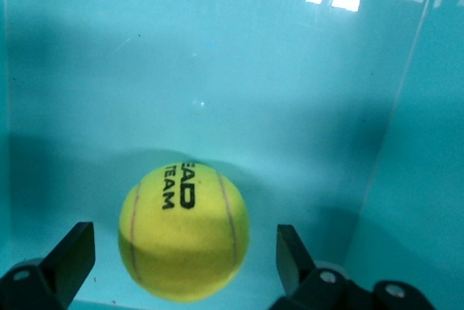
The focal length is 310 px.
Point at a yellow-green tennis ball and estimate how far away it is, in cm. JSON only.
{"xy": [184, 223], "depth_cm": 13.2}
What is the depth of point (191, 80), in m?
0.173
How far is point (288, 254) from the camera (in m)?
0.125
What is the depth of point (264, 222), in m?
0.196
